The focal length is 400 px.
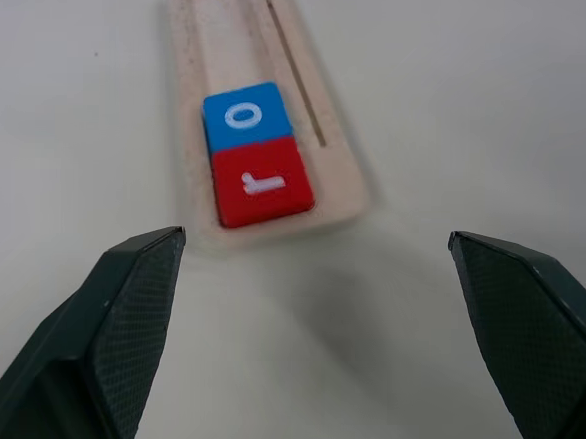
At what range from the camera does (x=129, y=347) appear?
0.220 feet

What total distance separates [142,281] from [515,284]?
0.229ft

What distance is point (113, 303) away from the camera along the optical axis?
2.46 inches

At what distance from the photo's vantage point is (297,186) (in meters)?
0.133

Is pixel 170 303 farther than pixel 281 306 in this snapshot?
No

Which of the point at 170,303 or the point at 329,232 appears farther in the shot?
the point at 329,232

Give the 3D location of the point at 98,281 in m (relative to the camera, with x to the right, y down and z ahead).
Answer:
(-0.033, 0.011, 0.067)

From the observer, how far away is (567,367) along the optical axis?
0.061 metres

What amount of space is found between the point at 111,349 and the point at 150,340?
0.050 feet

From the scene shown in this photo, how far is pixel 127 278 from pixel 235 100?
0.105m

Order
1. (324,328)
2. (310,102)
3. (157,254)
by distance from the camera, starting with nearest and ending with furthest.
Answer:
(157,254) → (324,328) → (310,102)

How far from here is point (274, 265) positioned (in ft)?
0.432

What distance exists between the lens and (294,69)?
0.562 feet

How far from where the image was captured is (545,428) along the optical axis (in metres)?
0.065

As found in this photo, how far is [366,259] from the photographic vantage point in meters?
0.130

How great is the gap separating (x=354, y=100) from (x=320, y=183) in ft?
0.151

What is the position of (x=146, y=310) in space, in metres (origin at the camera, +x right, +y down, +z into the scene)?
(-0.028, 0.017, 0.074)

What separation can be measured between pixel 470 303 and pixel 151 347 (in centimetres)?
7.3

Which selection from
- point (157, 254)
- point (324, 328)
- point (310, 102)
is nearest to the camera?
point (157, 254)

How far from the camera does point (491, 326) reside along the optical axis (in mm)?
82

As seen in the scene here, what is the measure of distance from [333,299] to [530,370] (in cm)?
6.3

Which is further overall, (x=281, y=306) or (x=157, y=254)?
(x=281, y=306)

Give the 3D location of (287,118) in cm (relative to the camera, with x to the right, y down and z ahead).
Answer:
(-0.2, -3.8, 14.8)
